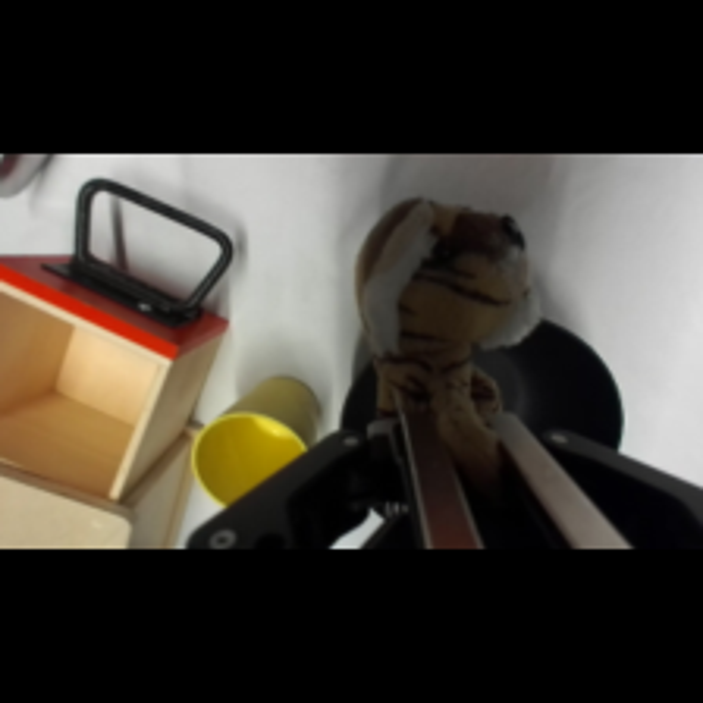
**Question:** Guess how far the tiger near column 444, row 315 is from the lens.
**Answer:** 0.106 meters

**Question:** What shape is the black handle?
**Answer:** The black handle is a rectangular loop with rounded corners.

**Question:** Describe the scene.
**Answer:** A gripper holds a striped plush animal above a round black object on a white surface. To the left are a yellow cup lying on its side and an open wooden box with a red panel and a black handle.

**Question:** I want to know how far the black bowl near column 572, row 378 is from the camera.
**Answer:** 0.255 meters

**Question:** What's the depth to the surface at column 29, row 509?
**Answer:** 0.241 meters

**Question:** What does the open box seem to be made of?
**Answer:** Light-coloured wood

